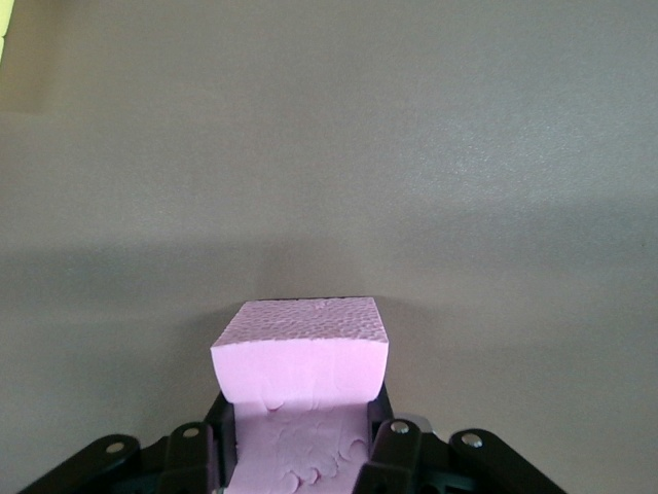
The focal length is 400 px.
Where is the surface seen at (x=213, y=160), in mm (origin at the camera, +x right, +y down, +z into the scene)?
(-56, -42, 188)

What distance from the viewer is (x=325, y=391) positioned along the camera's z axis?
129mm

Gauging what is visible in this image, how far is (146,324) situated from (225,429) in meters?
0.09

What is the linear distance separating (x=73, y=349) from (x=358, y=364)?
153mm

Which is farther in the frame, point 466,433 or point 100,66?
point 100,66

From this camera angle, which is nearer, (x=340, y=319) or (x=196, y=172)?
(x=340, y=319)

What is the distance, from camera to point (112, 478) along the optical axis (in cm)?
9.9

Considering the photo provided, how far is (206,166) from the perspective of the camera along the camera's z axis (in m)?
0.19

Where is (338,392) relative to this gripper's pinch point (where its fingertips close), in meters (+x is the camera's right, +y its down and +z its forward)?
(0.013, -0.013, -0.034)

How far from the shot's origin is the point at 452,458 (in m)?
0.11

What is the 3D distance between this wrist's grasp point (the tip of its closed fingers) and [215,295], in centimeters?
6.4

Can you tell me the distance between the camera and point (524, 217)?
7.50 inches

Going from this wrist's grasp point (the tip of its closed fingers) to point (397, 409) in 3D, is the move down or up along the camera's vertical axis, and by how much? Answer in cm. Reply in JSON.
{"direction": "down", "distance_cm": 2.0}

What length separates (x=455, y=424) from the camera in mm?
198

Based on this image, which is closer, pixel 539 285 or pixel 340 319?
pixel 340 319

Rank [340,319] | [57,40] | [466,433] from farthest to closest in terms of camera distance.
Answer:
[57,40], [340,319], [466,433]

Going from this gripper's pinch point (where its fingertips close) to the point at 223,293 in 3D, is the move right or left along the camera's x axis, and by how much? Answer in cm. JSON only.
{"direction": "left", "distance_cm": 4.1}

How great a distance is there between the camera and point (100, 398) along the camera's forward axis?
0.20 metres

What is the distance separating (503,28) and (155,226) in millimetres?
189

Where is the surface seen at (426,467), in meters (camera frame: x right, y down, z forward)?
(0.025, 0.057, 0.103)

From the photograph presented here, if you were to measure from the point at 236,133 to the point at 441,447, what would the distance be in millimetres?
154

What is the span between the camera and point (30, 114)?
187 mm

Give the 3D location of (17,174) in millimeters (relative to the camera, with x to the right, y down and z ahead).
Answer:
(-151, -36, 189)

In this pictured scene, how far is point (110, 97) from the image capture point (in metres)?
0.19

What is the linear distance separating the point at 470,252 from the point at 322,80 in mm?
108

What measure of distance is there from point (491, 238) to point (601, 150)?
67 millimetres

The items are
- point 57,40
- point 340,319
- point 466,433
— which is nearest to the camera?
point 466,433
